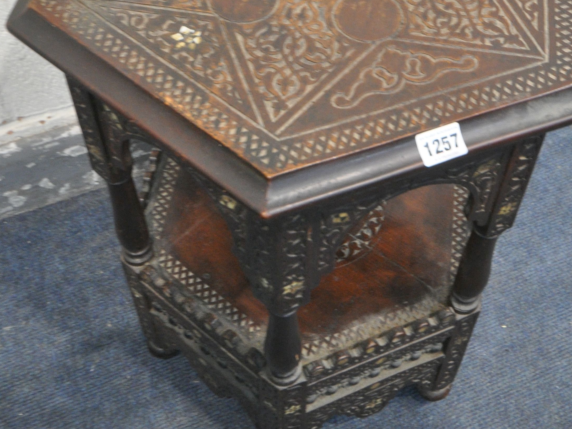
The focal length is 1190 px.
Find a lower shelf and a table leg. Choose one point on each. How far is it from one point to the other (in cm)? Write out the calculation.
Lower shelf: pixel (338, 321), depth ≈ 106.2 cm
Table leg: pixel (120, 199), depth ≈ 102.4 cm
Offset across the image ≈ 21.9 cm
Depth offset = 106.2 − 102.4 = 3.8 cm
Straight-line distance = √(offset across the image² + depth offset²) = √(21.9² + 3.8²) = 22.2 cm
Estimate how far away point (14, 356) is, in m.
1.231
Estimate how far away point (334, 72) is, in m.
0.836
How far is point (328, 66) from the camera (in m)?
0.839
